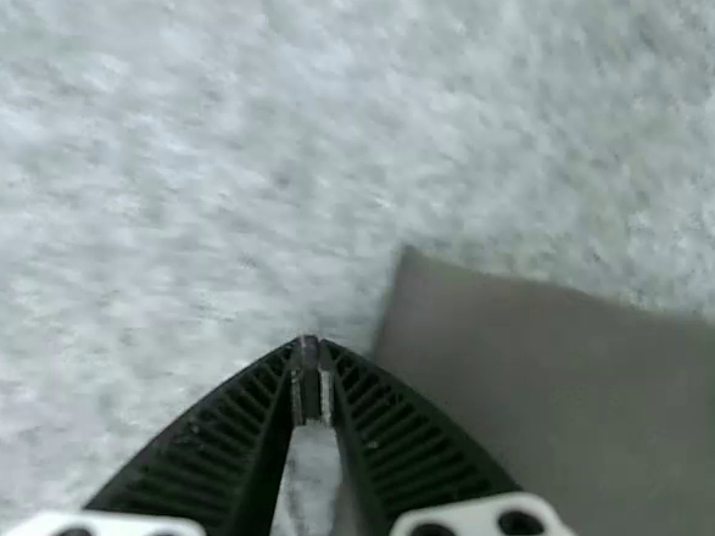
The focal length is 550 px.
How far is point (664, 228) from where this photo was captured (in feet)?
0.414

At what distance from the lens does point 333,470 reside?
12.8cm

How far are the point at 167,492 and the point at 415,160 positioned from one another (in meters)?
0.077

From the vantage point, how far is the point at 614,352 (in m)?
0.129

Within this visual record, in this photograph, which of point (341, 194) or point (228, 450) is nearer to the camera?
point (228, 450)

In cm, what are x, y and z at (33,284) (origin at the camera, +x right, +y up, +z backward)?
(-6.4, -0.3, -10.8)

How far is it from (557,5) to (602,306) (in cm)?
6.5

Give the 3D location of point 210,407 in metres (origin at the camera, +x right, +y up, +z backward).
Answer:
(-0.026, -0.025, -0.097)

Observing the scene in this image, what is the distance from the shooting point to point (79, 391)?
0.371 feet

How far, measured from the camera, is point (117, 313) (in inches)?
4.39

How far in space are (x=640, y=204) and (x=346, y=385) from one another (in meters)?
0.076

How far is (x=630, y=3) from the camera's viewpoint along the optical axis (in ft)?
0.382

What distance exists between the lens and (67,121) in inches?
4.10

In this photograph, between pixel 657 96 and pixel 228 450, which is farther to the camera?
pixel 657 96

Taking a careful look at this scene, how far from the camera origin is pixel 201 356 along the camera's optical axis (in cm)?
11.5

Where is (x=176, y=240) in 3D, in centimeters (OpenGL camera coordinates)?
(-3.7, 0.6, -11.1)

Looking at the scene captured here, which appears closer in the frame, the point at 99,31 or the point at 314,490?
the point at 99,31

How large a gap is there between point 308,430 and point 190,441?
0.039 meters

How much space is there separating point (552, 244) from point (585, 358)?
0.028 metres

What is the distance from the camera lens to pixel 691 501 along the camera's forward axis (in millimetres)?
139
